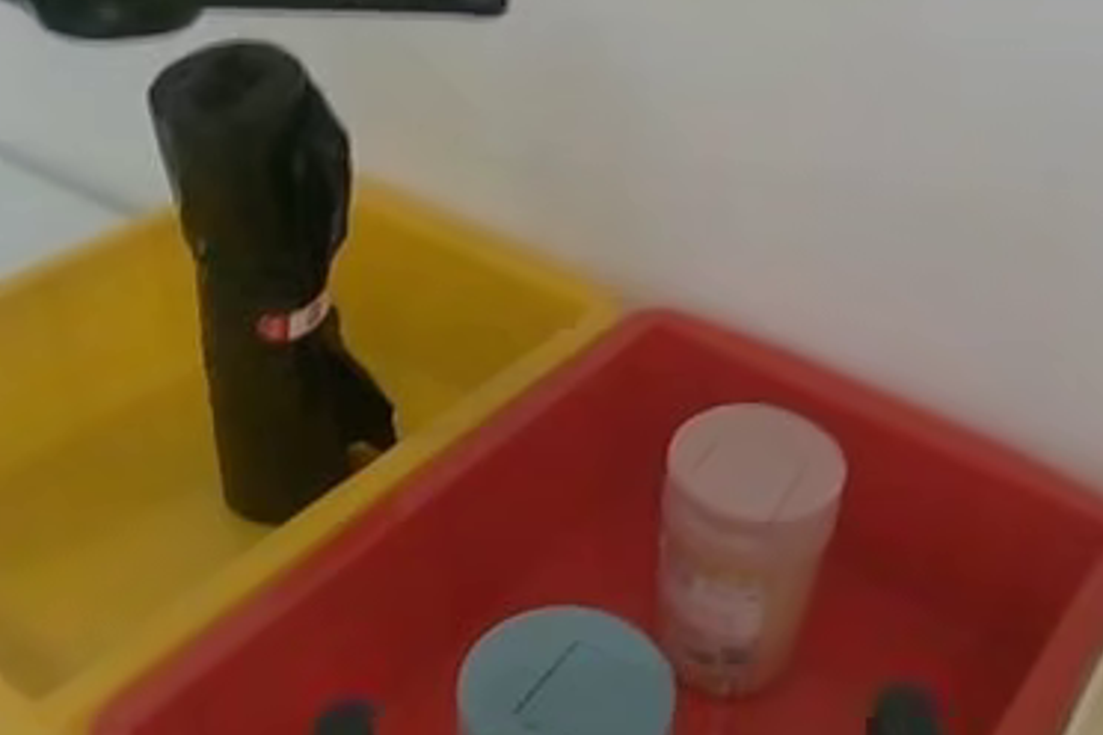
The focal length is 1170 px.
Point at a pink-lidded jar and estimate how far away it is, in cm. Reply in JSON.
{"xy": [757, 478], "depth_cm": 32.3}
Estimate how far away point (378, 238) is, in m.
0.465
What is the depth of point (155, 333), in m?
0.462
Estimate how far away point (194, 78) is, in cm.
32.0
